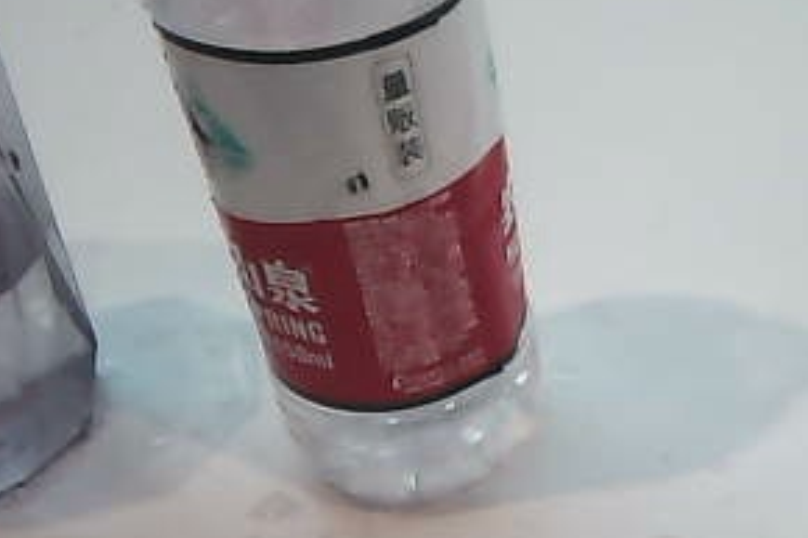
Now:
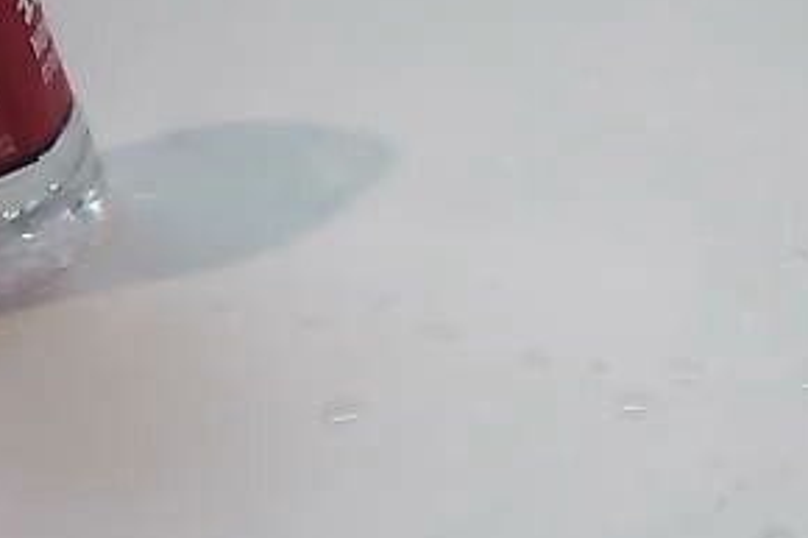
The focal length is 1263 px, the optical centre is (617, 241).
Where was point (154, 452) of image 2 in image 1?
out of view
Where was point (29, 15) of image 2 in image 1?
[509, 225]
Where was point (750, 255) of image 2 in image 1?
out of view
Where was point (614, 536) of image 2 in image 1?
out of view
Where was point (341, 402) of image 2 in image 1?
out of view
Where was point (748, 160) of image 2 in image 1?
out of view
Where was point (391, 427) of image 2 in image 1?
out of view
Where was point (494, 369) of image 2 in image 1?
out of view
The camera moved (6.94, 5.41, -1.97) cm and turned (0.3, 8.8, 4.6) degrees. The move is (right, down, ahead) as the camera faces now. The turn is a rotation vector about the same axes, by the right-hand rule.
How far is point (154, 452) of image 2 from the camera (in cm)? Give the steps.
Match in image 1: out of view, so can't triangulate
Depth by eye ≈ 27.4 cm
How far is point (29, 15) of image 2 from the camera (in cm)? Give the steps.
Match in image 1: (509, 225)
Lens distortion: small
Without the rotation = (509, 225) rotated by (-0.3, -8.8, -4.6) degrees = (309, 248)
Parallax in x = 309 − 29 = 280 px
Pixels from centre = 309 − 617 = -308 px
Depth = (focal length × move right − pixels from centre × move ahead) ÷ parallax = (1263 × 6.94 − (-308) × (-1.97)) ÷ 280 = (8765.22 − 606.76) ÷ 280 = 8158.46 ÷ 280 = 29.1 cm
